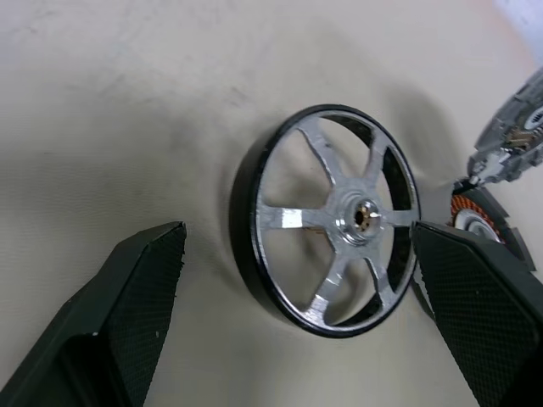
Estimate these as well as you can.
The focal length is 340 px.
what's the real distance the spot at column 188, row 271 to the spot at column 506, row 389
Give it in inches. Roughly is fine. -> 3 in.
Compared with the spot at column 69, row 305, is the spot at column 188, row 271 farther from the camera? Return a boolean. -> True
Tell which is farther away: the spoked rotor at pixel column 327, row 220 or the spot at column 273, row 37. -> The spot at column 273, row 37.
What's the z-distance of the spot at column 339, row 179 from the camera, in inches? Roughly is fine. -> 4 in.
